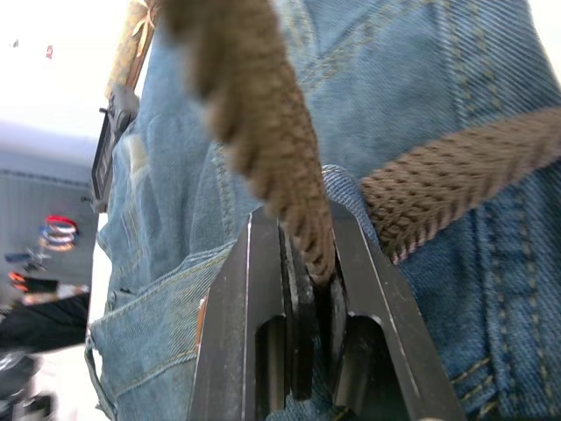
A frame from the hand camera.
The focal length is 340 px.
point <478, 160> depth (from camera)	3.0 in
point <102, 207> z-depth	22.5 in
point <432, 270>-point <327, 323> closer to camera	Point <327, 323>
point <102, 207> / point <478, 160> distance	23.6 in
line length point <424, 99> to point <432, 270>	2.0 in
Euclidean distance point <191, 291> to point <327, 323>	3.6 in
more distant: point <424, 99> or point <191, 291>	Point <191, 291>
distance from camera to point <482, 63>	3.7 in
